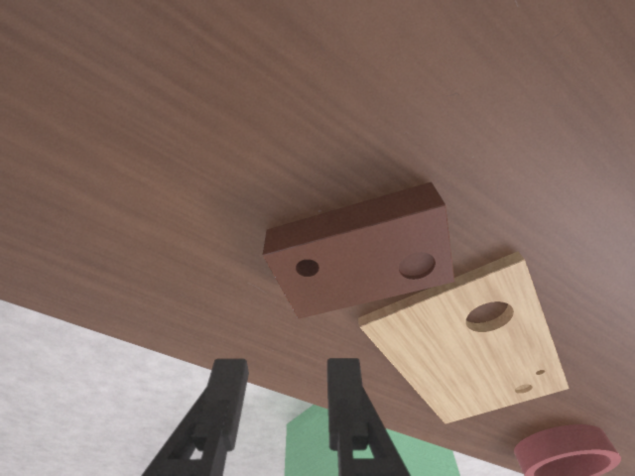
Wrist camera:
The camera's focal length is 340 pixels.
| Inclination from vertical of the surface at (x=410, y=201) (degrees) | 0 |
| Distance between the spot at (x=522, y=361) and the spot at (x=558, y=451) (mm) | 161 |
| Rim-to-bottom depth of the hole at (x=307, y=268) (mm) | 10 |
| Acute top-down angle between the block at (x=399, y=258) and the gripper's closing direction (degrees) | 18 |
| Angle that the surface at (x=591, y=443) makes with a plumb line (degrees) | 0 |
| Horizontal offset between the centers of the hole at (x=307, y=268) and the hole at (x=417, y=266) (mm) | 59 |
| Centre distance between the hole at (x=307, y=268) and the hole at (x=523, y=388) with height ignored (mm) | 240 |
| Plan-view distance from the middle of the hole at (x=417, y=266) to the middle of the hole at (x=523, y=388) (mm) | 199 |
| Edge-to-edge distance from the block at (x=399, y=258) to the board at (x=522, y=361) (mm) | 22 |
